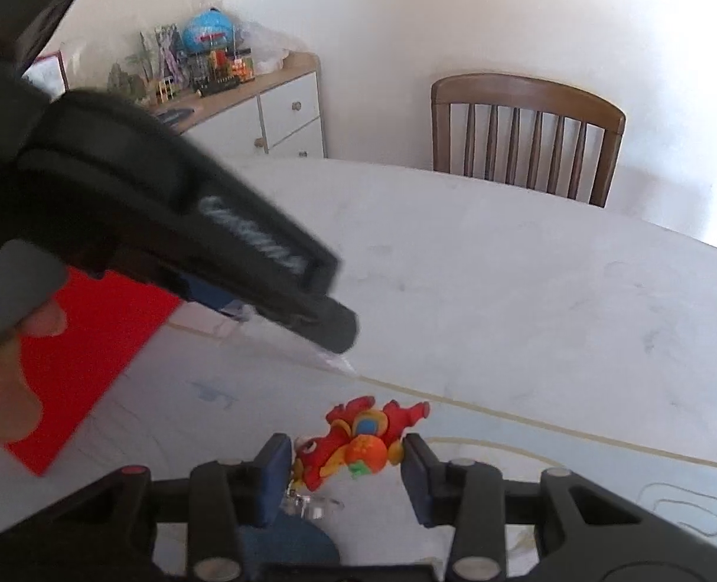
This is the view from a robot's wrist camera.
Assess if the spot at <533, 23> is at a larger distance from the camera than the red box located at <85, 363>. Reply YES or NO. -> YES.
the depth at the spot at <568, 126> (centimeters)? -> 90.6 centimeters.
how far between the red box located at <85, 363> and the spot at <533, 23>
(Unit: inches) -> 42.5 inches.
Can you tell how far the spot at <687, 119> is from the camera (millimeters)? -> 807 millimeters.
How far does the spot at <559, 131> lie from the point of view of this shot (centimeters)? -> 92.0 centimeters.
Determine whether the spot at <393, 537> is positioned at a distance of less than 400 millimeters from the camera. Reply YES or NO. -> YES.
